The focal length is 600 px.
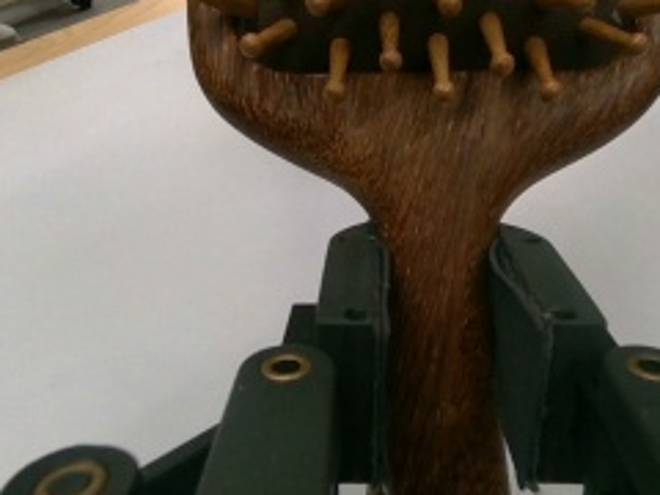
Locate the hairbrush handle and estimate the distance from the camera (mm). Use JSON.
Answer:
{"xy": [438, 323], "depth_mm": 88}

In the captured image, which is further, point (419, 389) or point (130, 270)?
point (130, 270)

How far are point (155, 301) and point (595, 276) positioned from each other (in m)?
0.166

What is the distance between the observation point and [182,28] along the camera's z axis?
0.404 meters

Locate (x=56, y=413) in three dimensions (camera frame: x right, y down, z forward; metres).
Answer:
(-0.090, 0.055, 0.206)

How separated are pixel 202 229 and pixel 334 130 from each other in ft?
0.589

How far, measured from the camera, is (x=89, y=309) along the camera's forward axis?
0.777 ft

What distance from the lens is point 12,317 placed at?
0.239 metres

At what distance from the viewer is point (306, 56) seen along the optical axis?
3.49 inches

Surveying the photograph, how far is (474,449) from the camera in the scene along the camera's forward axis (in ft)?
0.274

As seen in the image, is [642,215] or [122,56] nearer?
[642,215]

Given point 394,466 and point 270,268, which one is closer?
point 394,466

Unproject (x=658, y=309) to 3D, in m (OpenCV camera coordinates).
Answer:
(0.114, 0.021, 0.198)

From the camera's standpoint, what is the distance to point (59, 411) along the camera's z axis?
0.677 feet

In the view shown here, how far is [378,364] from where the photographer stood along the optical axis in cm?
7.5

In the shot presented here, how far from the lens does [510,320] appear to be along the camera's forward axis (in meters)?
0.081

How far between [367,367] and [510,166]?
3.6cm

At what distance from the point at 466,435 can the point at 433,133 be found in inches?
1.73
